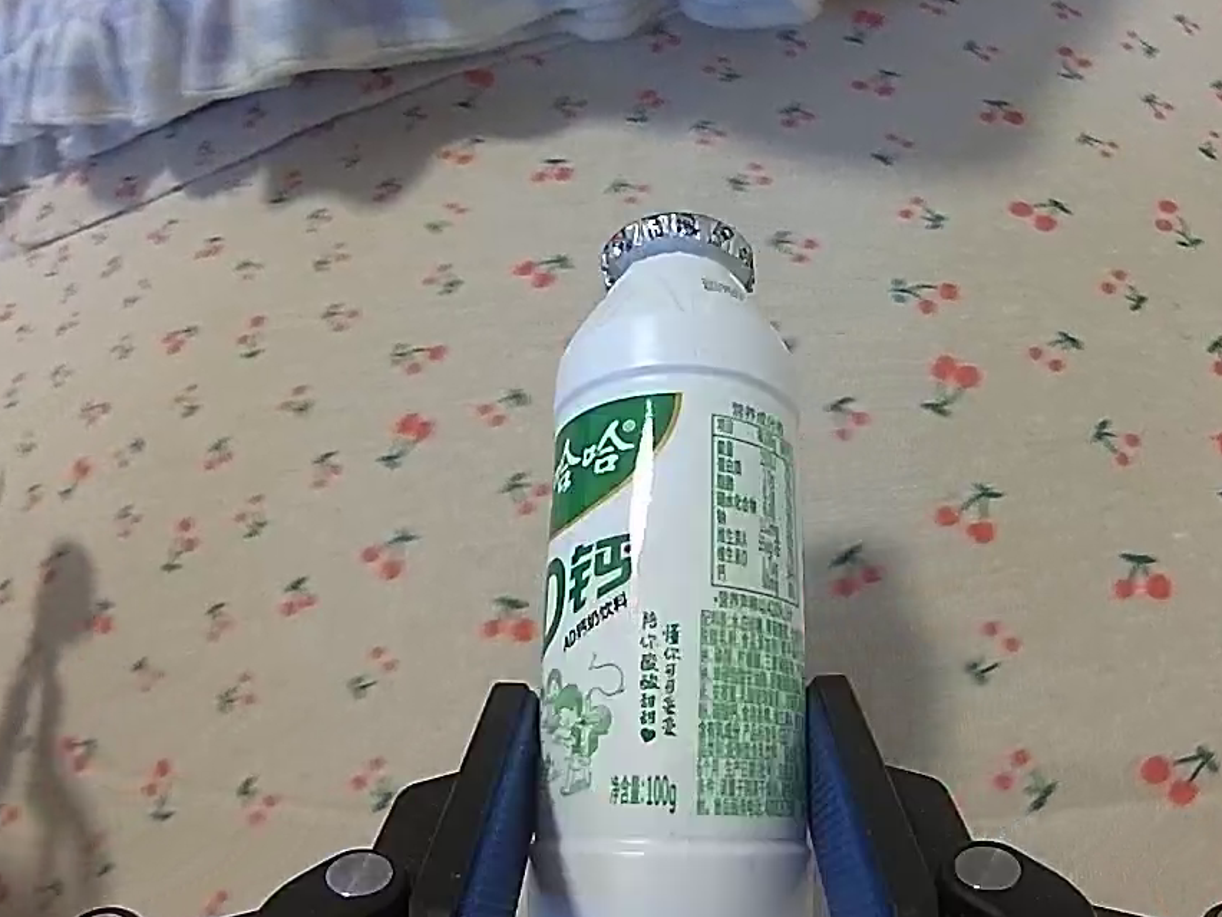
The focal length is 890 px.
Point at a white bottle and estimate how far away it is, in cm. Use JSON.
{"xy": [670, 854], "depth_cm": 9.4}
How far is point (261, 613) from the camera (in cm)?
23.2
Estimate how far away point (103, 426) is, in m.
0.286
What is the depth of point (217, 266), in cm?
31.0
